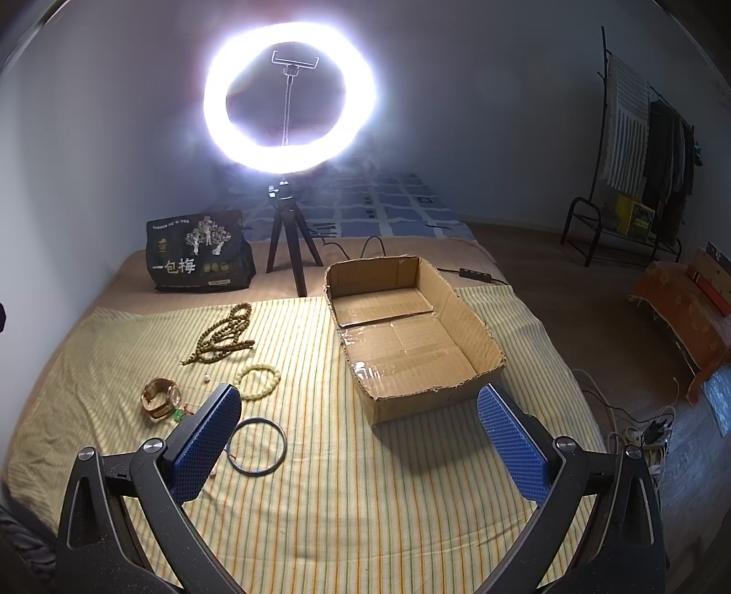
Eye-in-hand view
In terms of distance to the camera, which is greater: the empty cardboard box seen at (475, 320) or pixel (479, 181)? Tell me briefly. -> Pixel (479, 181) is further.
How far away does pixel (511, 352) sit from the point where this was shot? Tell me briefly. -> The depth is 370 mm.
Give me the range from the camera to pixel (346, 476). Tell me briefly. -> Somewhere near 242 mm.
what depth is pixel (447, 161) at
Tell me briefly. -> 1548 mm or so.
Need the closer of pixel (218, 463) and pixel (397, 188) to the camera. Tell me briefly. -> Should be pixel (218, 463).
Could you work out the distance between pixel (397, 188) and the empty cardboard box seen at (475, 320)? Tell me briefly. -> Looks like 1019 mm.
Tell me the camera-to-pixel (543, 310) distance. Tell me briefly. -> 1010 mm.
